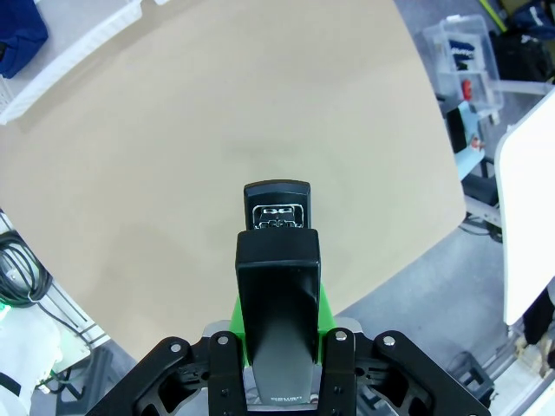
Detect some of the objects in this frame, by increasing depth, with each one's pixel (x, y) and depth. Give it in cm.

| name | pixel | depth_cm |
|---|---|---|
| white table | [525, 157] | 49.6 |
| clear plastic bin | [463, 58] | 130.1 |
| red object | [466, 85] | 137.4 |

